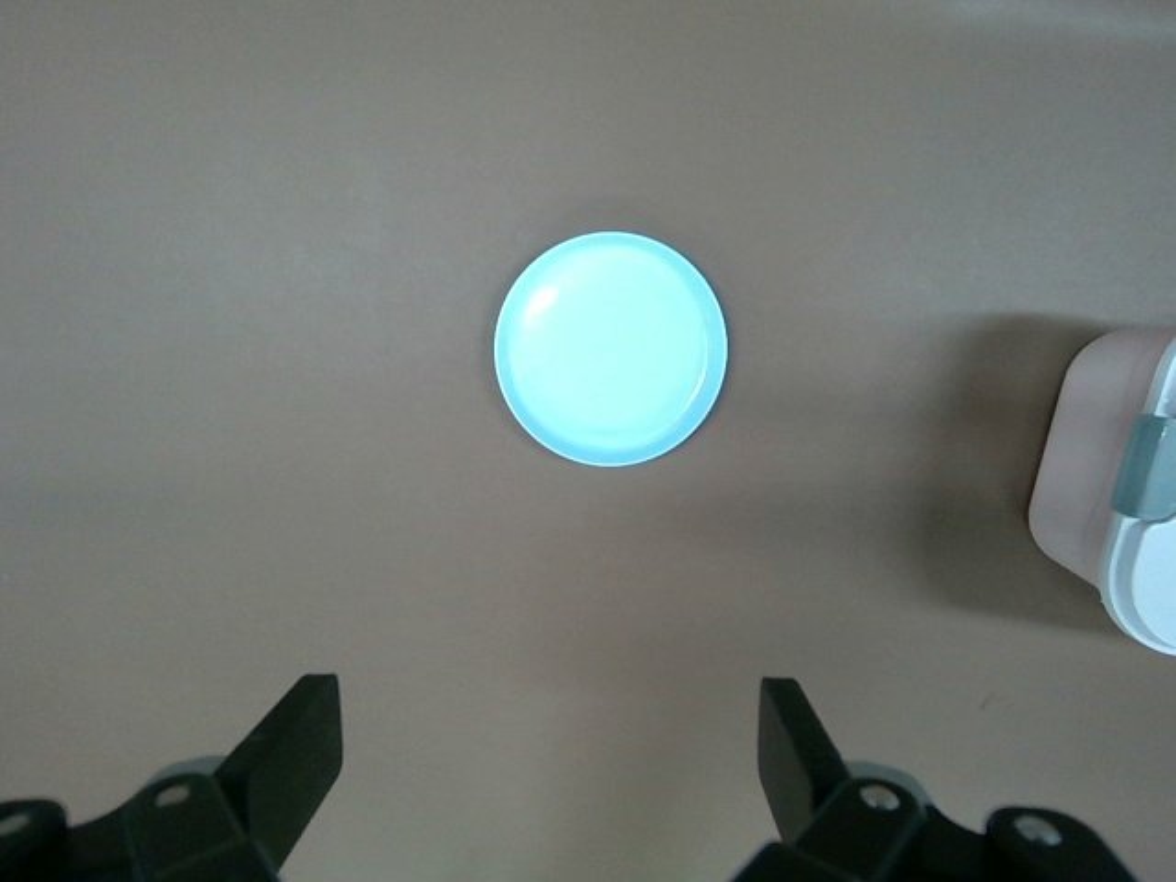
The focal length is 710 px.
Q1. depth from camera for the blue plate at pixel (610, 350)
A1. ~57.9 cm.

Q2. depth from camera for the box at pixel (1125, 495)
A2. ~44.7 cm.

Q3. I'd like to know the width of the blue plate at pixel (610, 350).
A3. ~18.9 cm.

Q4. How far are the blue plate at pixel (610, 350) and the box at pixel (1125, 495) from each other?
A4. ~36.5 cm.

